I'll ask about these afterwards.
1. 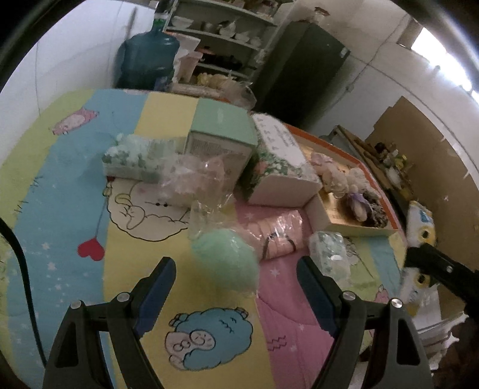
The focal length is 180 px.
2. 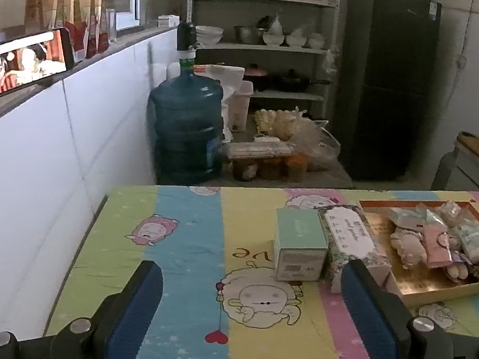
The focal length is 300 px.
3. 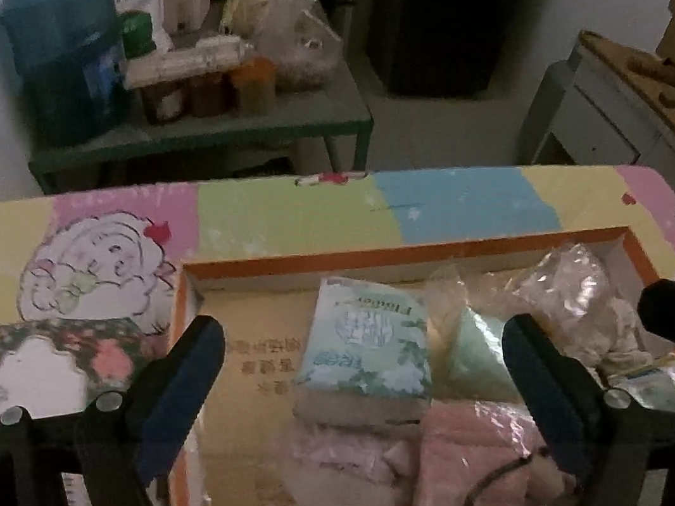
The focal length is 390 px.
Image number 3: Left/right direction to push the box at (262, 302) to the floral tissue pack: right.
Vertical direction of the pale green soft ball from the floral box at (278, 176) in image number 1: down
